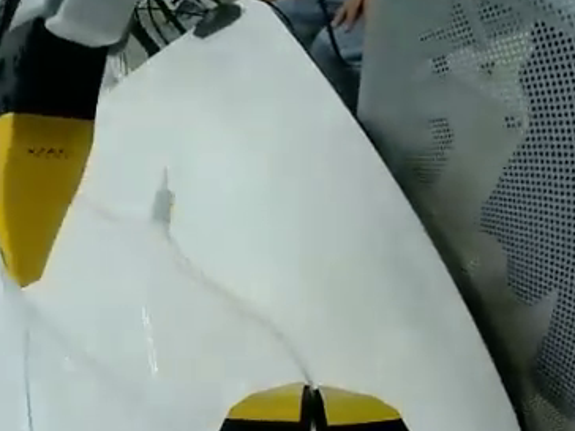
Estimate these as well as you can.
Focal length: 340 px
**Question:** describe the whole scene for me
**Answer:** A pale work surface fills most of the view, with a thin light cable ending in a small grey connector-like piece running across it. Yellow and black gripper parts show at the bottom and left edges. A perforated grey panel is on the right, and part of a person and some dark cables are visible at the top.

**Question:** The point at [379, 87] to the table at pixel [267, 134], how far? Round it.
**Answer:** Approximately 13 cm.

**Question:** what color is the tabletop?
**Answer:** The tabletop is white.

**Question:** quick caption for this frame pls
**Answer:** A wrist or gripper camera looks down at a pale surface with a thin cable on it, with yellow and black gripper parts at the edges.

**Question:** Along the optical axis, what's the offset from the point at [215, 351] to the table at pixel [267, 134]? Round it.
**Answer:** About 9 cm further away.

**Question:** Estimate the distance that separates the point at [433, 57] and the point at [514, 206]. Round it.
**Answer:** About 11 cm.

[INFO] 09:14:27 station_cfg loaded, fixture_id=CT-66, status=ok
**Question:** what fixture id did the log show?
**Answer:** The log shows fixture id CT-66.

